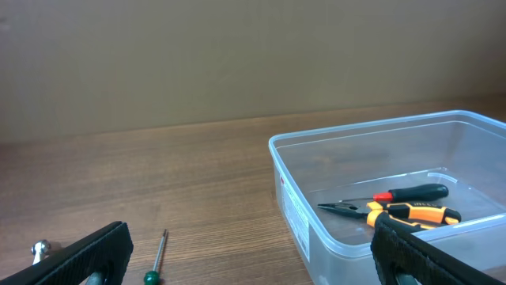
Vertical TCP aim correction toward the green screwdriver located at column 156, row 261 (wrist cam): Down
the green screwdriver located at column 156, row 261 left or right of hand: Left
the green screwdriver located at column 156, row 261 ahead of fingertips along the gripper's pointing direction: 12.6 cm
